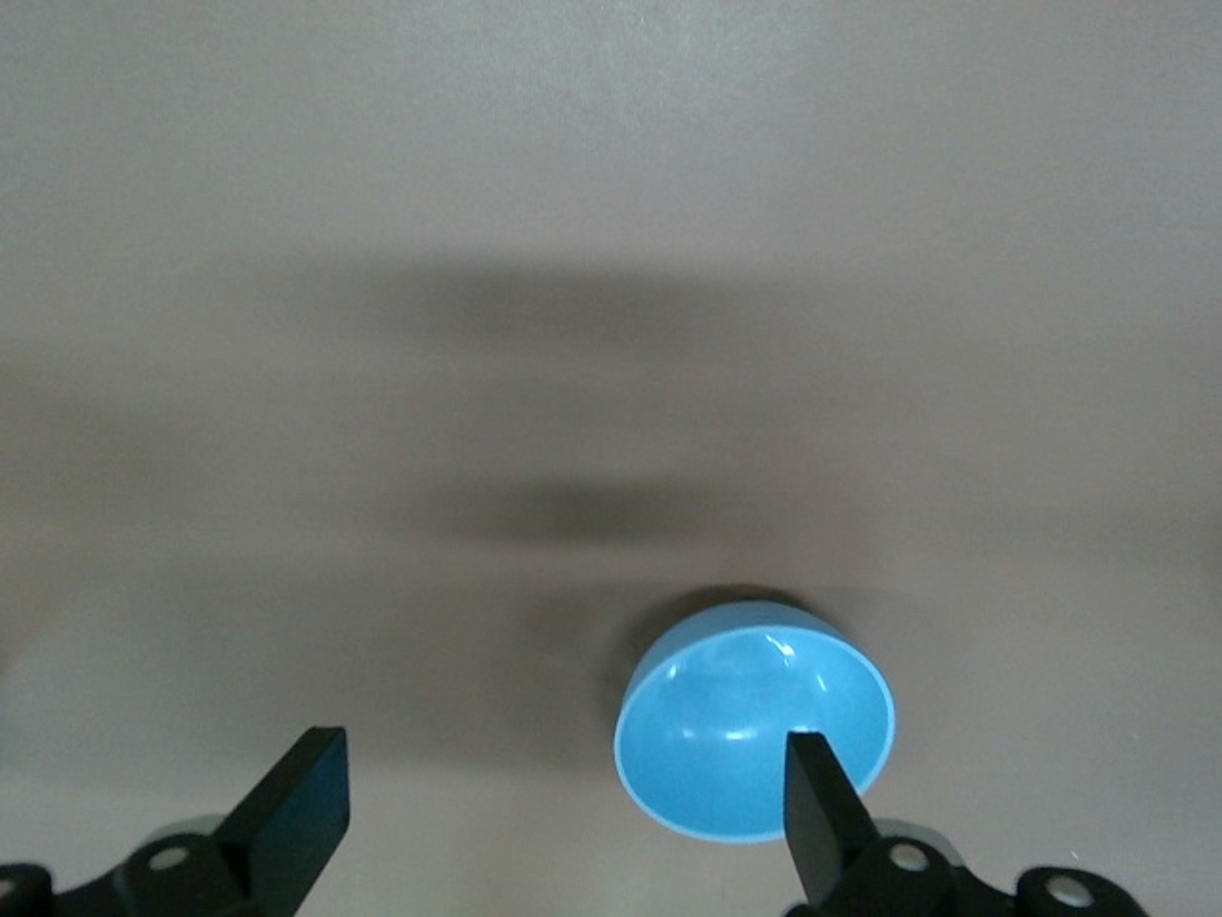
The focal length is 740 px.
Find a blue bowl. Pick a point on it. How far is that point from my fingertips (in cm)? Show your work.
Where the fingertips would meet: at (570, 746), depth ≈ 16.4 cm
Blue bowl: at (749, 673), depth ≈ 38.9 cm
Forward = object depth − fingertip depth = 38.9 − 16.4 = 22.5 cm
Right of the fingertips ≈ 8.0 cm
Down from the fingertips ≈ 4.7 cm
Straight-line distance = √(forward² + right² + down²) = √(22.5² + 8.0² + 4.7²) = 24.3 cm
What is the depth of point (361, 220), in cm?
30.6
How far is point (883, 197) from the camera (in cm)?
30.7
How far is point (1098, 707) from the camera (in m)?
0.416
